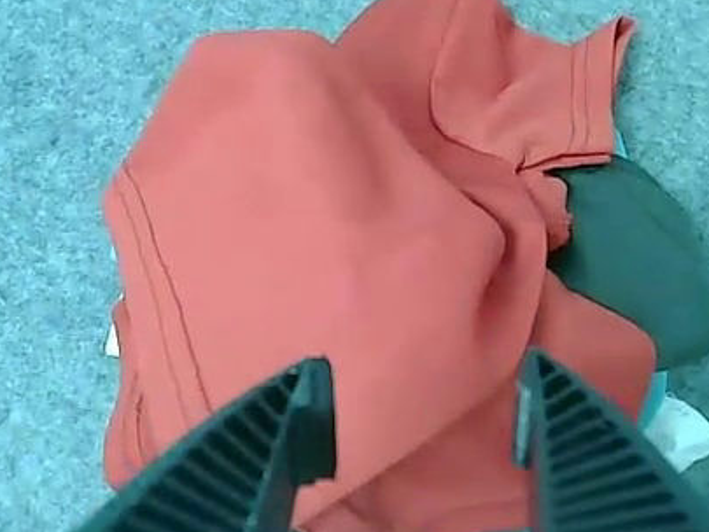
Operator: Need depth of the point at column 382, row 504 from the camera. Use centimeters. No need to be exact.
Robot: 22 cm
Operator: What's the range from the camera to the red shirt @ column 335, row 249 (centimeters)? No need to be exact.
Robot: 21 cm
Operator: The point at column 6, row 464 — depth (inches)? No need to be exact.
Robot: 13 in
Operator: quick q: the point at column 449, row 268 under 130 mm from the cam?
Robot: Nope
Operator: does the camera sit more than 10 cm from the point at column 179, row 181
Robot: Yep
